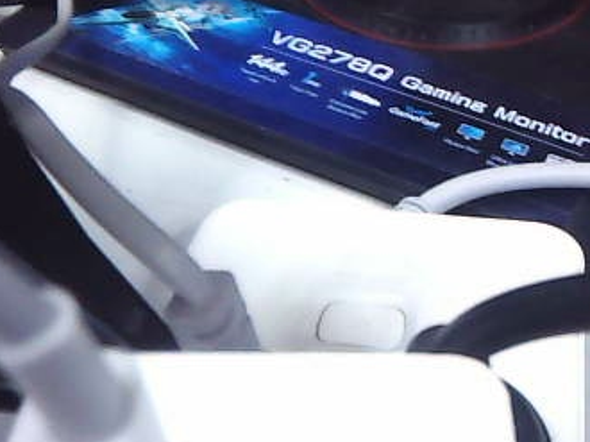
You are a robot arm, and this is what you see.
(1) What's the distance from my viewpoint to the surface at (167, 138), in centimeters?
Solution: 26.1 cm.
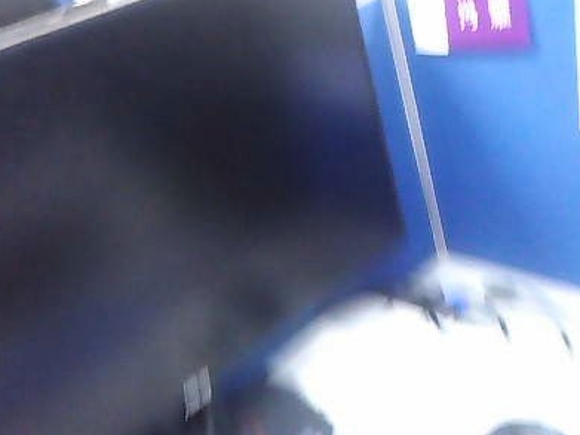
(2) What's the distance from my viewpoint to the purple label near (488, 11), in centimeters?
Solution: 79.0 cm.
